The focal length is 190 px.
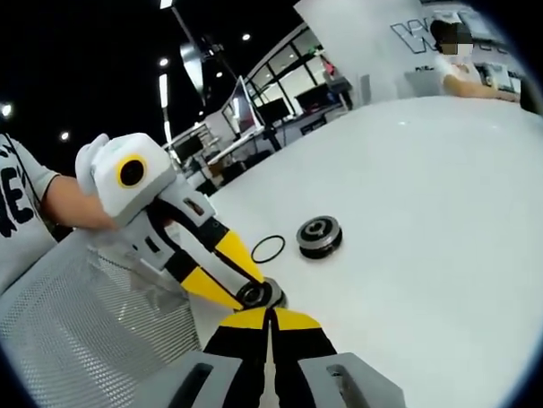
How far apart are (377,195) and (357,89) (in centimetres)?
214.7

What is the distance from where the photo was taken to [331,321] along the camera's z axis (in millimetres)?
104

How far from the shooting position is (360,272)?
0.409 ft

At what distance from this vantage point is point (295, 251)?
0.184m

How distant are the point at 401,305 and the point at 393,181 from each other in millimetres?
156

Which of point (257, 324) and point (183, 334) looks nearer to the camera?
point (257, 324)

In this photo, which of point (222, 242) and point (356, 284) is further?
point (222, 242)

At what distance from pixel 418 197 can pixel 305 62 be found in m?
3.412

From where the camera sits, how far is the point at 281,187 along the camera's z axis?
1.154ft

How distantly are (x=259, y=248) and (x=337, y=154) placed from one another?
0.849ft

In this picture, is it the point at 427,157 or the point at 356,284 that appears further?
the point at 427,157

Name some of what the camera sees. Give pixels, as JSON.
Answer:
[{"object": "grey short-sleeved T-shirt", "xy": [10, 195]}]

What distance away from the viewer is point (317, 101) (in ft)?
7.960

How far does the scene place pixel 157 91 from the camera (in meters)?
2.216

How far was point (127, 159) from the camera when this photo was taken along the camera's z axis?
9.9 cm

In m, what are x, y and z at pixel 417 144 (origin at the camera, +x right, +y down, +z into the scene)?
(0.239, -0.101, 0.234)

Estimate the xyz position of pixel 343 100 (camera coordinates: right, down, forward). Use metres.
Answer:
(0.852, -1.233, 1.901)

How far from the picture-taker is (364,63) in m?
1.405
